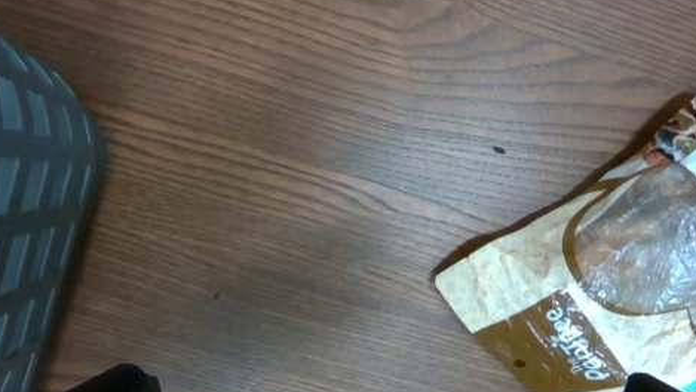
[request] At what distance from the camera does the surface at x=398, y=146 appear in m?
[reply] 0.31 m.
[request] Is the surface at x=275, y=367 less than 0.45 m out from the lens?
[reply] Yes.
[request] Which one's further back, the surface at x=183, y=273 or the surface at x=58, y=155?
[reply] The surface at x=183, y=273.
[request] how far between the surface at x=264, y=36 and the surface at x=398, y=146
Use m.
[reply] 0.11 m.
